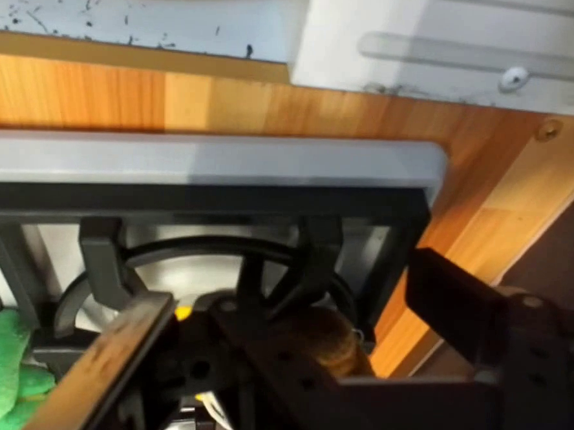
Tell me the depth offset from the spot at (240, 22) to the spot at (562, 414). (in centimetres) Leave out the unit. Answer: -7.9
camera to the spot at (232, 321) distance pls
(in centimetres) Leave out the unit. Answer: 11.0
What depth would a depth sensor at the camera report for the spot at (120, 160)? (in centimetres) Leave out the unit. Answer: 13.7
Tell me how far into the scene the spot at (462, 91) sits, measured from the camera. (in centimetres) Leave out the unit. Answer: 14.5
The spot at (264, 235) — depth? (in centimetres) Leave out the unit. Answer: 15.9
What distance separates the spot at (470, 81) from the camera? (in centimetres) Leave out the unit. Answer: 14.3
